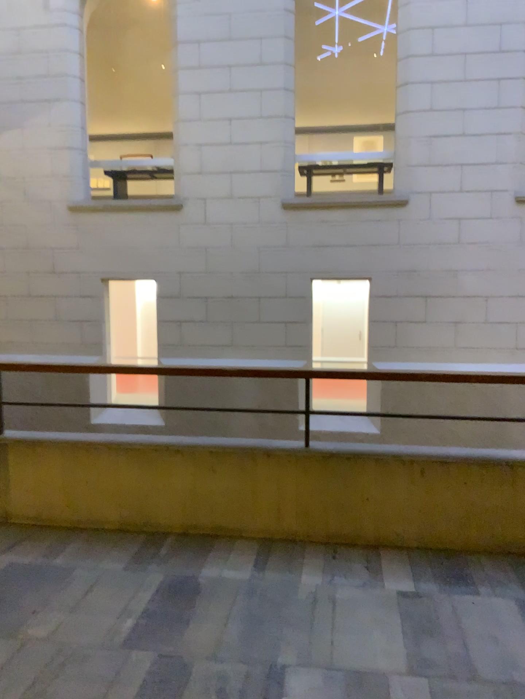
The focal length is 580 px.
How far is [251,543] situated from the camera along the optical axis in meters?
3.13

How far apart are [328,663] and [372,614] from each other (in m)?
0.39

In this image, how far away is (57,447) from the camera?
3.38m

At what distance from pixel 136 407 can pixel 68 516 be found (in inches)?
29.3

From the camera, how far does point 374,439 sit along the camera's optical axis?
3162 mm

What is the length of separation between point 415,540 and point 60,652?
6.00 feet

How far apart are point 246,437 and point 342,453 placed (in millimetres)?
530

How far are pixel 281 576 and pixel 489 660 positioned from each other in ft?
3.19

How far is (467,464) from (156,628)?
1.74m

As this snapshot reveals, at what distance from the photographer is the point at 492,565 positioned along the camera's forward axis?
2883mm

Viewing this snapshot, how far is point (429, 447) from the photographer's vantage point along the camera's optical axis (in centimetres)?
309

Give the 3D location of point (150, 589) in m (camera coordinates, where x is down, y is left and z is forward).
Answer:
(1.13, 0.50, 2.64)

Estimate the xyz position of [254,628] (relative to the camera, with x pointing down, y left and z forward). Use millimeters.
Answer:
(1155, 29, 2352)

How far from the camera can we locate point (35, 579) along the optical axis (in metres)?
2.74

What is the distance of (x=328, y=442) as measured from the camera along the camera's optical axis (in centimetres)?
317

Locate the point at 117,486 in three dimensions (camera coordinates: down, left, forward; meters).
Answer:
(0.83, 0.82, 3.33)

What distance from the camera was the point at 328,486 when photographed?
317 centimetres

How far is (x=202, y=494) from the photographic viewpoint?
3266 mm
